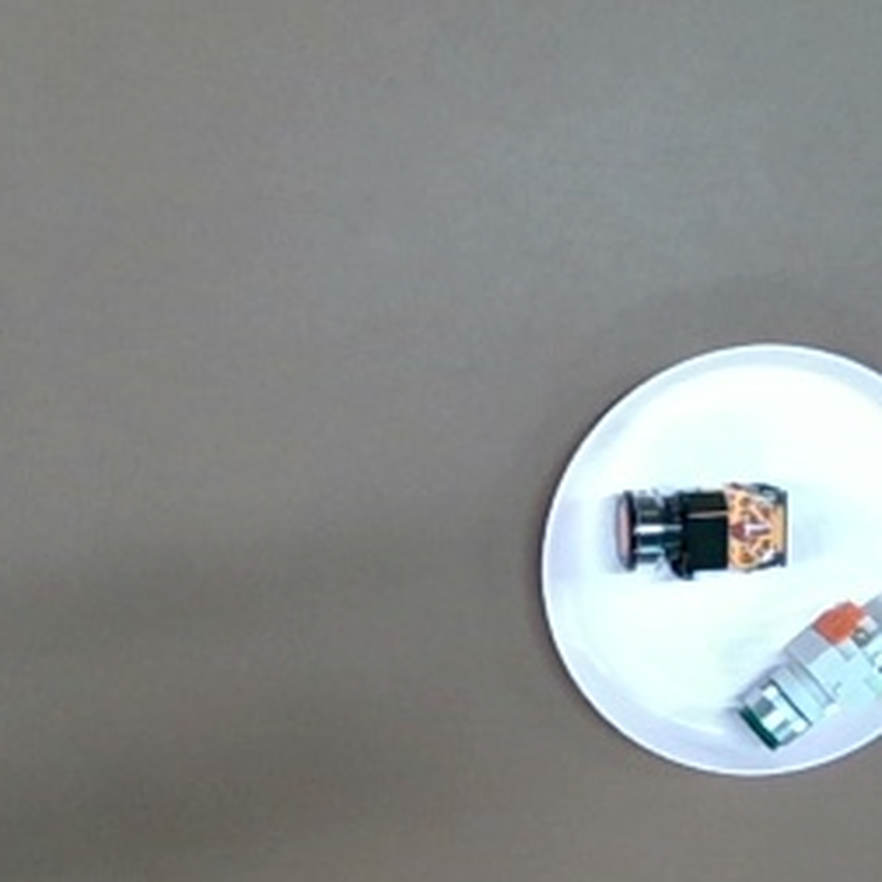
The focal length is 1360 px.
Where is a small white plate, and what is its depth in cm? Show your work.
Pixel: (659, 652)
Edge pixels: (761, 348), (761, 775)
Size in pixels = 775 - 348 = 427 px
True size: about 18.4 cm
Depth = focal length * true size / size in pixels = 1360 * 18.4 / 427 = 58.6 cm
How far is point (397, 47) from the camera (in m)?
0.56
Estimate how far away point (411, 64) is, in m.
0.56
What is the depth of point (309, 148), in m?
0.56
